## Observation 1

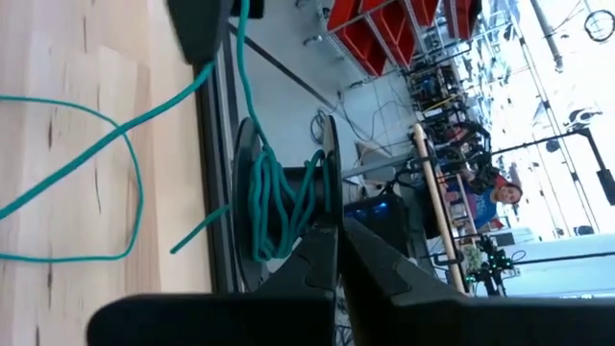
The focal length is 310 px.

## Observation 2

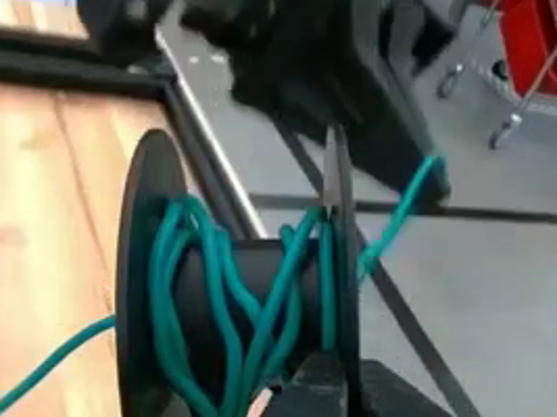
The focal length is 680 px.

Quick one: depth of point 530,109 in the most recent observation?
~3009 millimetres

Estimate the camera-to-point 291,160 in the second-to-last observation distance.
~2029 millimetres

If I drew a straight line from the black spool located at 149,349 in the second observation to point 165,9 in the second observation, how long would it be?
~118 millimetres

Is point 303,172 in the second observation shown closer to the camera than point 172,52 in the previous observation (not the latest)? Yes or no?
no

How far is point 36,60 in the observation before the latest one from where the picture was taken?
~206 millimetres

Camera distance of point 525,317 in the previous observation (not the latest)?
~36 millimetres

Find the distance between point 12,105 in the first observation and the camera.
~188 millimetres

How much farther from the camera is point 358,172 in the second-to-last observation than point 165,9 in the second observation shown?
2513 millimetres

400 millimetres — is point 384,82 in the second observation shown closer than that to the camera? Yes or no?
yes

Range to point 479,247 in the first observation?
~2031 millimetres

